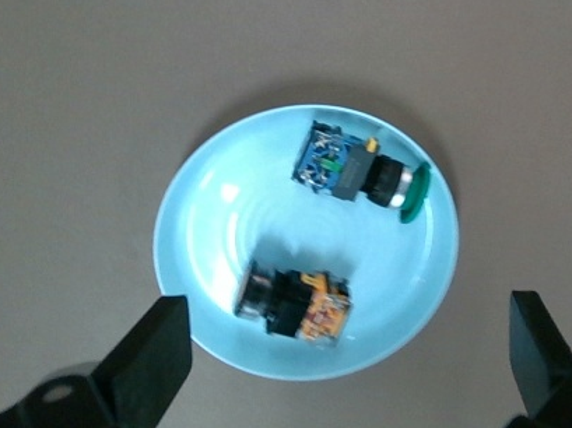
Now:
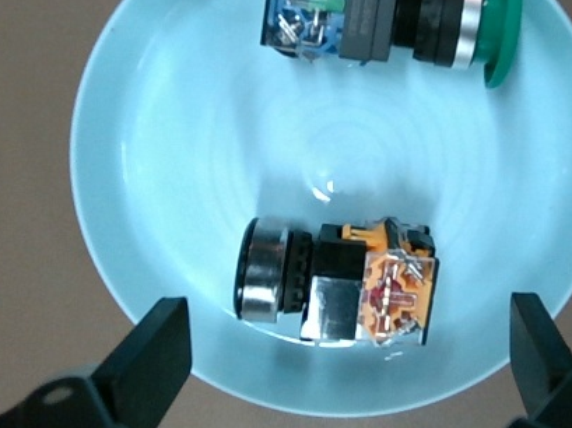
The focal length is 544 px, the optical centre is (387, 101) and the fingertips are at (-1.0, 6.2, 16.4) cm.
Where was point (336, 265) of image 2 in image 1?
[296, 296]
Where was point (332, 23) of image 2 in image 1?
[331, 176]
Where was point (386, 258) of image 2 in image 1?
[324, 298]
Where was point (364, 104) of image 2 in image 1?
[330, 207]
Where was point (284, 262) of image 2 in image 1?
[270, 289]
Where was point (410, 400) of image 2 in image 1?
[316, 375]
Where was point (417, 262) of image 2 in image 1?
[341, 303]
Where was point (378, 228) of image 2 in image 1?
[320, 277]
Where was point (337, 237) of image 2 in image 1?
[298, 279]
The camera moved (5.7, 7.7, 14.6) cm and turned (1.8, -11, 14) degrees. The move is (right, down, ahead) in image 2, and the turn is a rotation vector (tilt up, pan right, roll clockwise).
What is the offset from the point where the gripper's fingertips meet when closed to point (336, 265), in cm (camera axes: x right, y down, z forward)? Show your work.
Match in image 1: (296, 296)
Lens distortion: small
With the camera's turn undone = (296, 296) rotated by (-1.8, 11, -14) degrees = (452, 318)
Disparity in x = 452 − 336 = 116 px
Pixels from centre = 452 − 387 = 65 px
Depth = (focal length × move right − pixels from centre × move ahead) ÷ disparity = (544 × 5.7 − 65 × 14.6) ÷ 116 = (3100.8 − 949) ÷ 116 = 2151.8 ÷ 116 = 18.6 cm
Right of the camera = (x − centre x) × depth ÷ focal length = (336 − 387) × 18.6 ÷ 544 = -1.7 cm
Down from the camera = (y − centre y) × depth ÷ focal length = (265 − 101) × 18.6 ÷ 544 = 5.6 cm
From the fingertips = (right, down, depth) − fingertips = (-1.7, 5.6, 18.6) − (-1.0, 6.2, 16.4) = (-0.7, -0.6, 2.2) cm
If I closed now, would that point be between the fingertips? no
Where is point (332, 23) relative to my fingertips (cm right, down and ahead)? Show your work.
Match in image 1: (331, 176)
Lens distortion: small
With the camera's turn undone = (331, 176) rotated by (-1.8, 11, -14) degrees = (457, 192)
Disparity in y = 192 − 23 = 169 px
Pixels from centre = 192 − 101 = 91 px
Depth = (focal length × move down − pixels from centre × move ahead) ÷ disparity = (544 × 7.7 − 91 × 14.6) ÷ 169 = (4188.8 − 1328.6) ÷ 169 = 2860.2 ÷ 169 = 16.9 cm
Right of the camera = (x − centre x) × depth ÷ focal length = (332 − 387) × 16.9 ÷ 544 = -1.7 cm
Down from the camera = (y − centre y) × depth ÷ focal length = (23 − 101) × 16.9 ÷ 544 = -2.4 cm
From the fingertips = (right, down, depth) − fingertips = (-1.7, -2.4, 16.9) − (-1.0, 6.2, 16.4) = (-0.7, -8.6, 0.5) cm
If I closed now, would that point be between the fingertips? no
